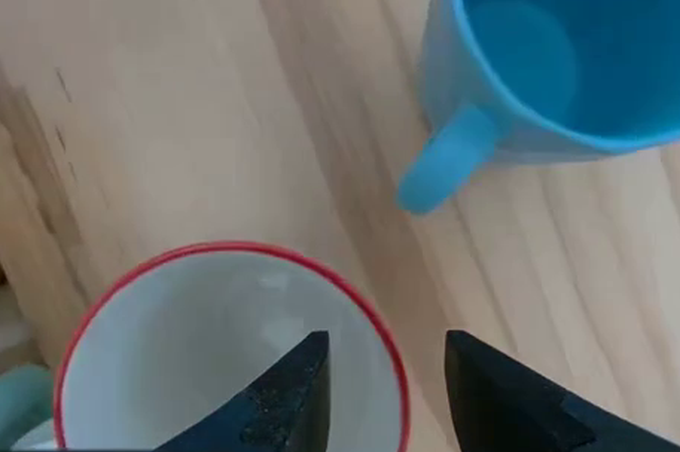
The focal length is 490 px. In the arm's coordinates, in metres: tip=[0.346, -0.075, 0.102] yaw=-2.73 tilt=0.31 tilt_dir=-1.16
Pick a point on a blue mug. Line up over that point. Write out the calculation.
Blue mug: pixel (606, 70)
Going straight down, the gripper lands at: (371, 294)
Error right in the image ≈ 0.087 m
Error up in the image ≈ 0.090 m
Image right, in the arm's axes = (cos(yaw), sin(yaw)) = (cos(-2.73), sin(-2.73)) = (-0.916, -0.400)
Image up, in the arm's axes = (-sin(yaw), cos(yaw)) = (0.400, -0.916)
Move = error right × image right + error up × image up = 0.087 × (-0.916, -0.400) + 0.090 × (0.400, -0.916) = (-0.044, -0.117) m
Target = tip + move = (0.346, -0.075) + (-0.044, -0.117) = (0.302, -0.192) m
Distance to move = √((-0.044)² + (-0.117)²) = 0.125 m
Lined up before the move (within 0.02 m)? 0.125 ≥ 0.02, so no
